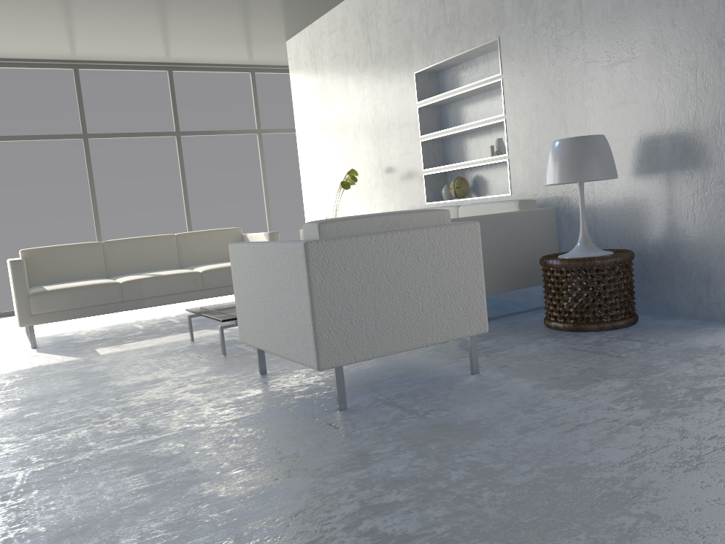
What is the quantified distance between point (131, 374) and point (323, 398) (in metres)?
1.23

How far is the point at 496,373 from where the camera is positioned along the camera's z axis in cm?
251

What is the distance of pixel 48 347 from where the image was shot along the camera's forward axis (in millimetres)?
4226

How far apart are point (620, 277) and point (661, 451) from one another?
1.59 metres

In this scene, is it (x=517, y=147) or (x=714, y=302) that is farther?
(x=517, y=147)

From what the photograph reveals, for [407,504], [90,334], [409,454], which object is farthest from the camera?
[90,334]

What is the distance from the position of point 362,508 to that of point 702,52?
2.63m

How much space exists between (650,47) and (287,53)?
15.7 feet

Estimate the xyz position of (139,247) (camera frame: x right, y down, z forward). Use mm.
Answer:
(-1765, -197, 5131)

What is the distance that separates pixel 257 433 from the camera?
6.82 ft

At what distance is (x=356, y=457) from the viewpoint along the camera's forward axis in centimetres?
179

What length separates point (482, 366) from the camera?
8.63 feet

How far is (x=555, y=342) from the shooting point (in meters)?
2.93

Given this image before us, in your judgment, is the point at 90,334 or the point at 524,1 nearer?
the point at 524,1

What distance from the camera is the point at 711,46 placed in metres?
2.91

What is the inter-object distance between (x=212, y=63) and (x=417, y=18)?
3.31m

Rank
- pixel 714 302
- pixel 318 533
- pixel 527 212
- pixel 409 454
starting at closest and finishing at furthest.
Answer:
pixel 318 533 → pixel 409 454 → pixel 714 302 → pixel 527 212

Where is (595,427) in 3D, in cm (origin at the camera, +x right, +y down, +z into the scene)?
(66, 44, 183)

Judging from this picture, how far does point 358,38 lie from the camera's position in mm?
5479

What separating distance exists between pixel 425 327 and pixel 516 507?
102cm

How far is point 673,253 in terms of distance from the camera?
3205 millimetres

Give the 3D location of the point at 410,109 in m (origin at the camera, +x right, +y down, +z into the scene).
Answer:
(0.37, -1.25, 4.96)

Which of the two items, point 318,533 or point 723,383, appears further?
point 723,383
